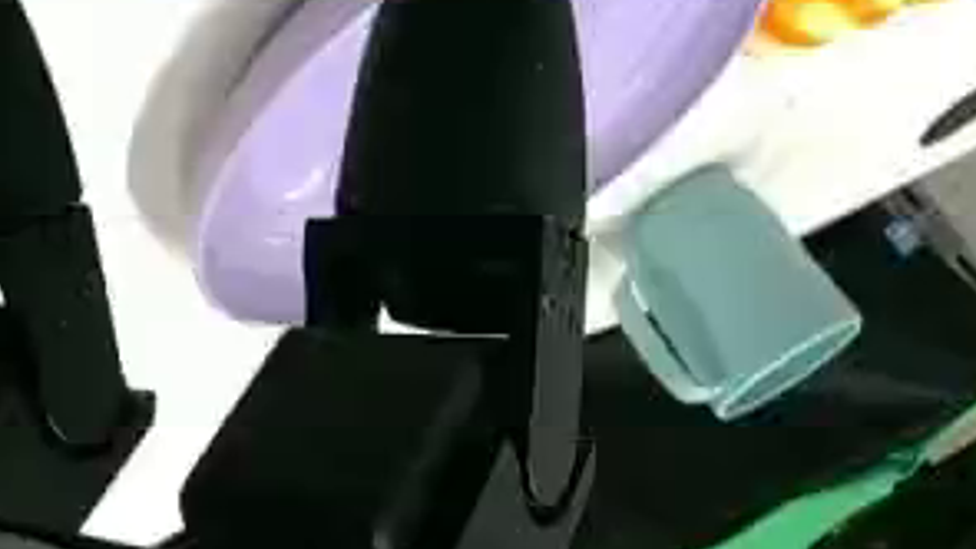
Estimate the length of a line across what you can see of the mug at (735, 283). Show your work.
Real size ≈ 8.6 cm
Edges: (643, 357), (796, 235)
Apparent size = √((796 − 643)² + (357 − 235)²) = 196 px
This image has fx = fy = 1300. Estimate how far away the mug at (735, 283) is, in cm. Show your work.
Depth = focal length × real size ÷ apparent size = 1300 × 8.6 ÷ 196 = 57.0 cm
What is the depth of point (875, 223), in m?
1.226
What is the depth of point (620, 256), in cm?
61.2
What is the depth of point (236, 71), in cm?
32.8
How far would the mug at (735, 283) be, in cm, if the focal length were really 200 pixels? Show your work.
Depth = focal length × real size ÷ apparent size = 200 × 8.6 ÷ 196 = 8.8 cm
